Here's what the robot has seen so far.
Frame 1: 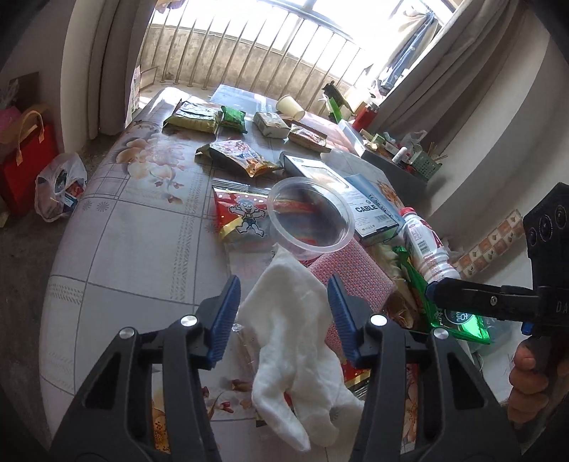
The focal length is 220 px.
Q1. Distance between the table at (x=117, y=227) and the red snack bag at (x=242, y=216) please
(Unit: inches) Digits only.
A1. 5.1

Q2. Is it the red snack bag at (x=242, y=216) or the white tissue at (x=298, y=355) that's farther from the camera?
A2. red snack bag

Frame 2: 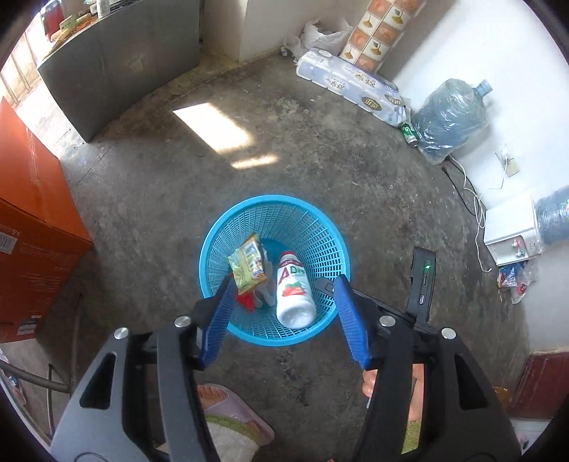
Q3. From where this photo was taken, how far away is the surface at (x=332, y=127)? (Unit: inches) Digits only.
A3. 28.6

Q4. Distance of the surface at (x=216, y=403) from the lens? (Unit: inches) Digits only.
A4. 15.5

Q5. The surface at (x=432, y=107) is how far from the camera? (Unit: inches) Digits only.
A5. 26.6

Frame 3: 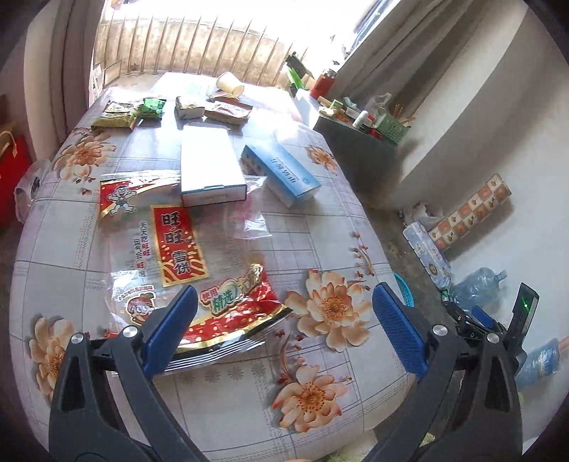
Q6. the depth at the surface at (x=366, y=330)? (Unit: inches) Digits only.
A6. 10.2

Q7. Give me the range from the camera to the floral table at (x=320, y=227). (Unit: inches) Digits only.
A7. 13.5

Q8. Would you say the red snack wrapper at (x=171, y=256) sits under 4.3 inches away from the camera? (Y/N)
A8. N.

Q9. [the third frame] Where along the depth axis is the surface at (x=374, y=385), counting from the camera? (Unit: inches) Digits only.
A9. 8.4

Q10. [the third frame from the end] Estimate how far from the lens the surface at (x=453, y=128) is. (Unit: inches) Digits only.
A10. 40.1

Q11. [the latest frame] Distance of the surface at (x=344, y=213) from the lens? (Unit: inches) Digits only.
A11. 15.3

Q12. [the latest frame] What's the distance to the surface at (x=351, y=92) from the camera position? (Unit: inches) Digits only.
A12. 42.9

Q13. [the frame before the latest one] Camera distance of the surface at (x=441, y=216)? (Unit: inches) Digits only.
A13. 30.2

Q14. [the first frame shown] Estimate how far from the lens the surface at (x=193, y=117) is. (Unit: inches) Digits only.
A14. 12.3

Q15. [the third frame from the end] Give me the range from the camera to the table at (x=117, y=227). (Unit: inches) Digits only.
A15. 6.6

